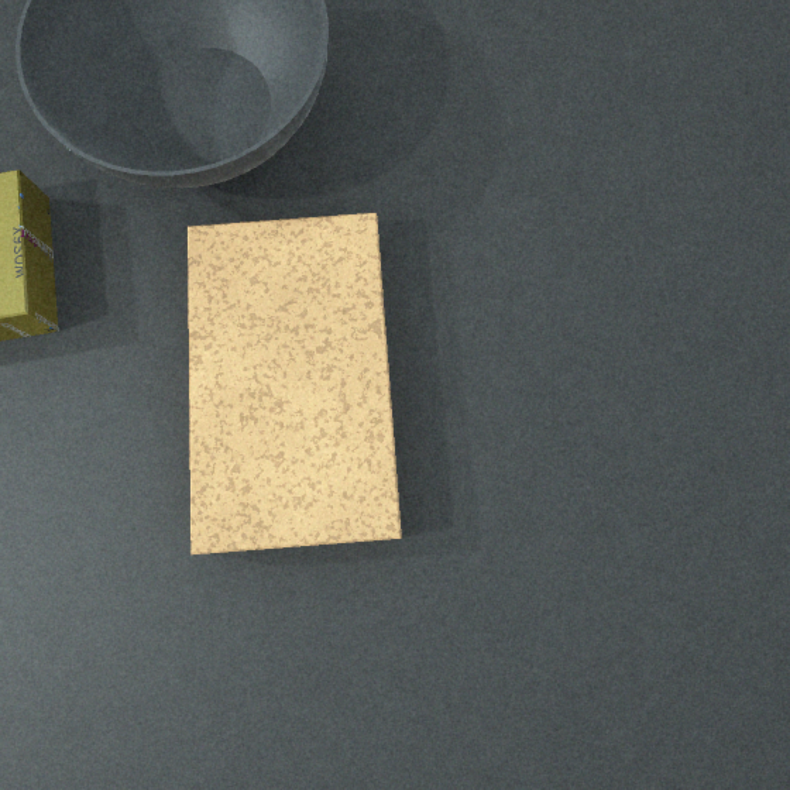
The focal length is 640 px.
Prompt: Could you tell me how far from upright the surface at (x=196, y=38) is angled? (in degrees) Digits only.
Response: 51

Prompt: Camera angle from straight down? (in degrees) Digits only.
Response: 12

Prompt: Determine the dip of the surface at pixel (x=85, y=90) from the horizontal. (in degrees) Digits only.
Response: 49

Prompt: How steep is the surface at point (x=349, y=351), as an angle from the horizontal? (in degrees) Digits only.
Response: 0

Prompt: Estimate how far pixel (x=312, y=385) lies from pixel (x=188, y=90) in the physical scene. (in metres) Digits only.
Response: 0.156

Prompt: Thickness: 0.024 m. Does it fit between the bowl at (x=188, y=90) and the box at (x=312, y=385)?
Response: No

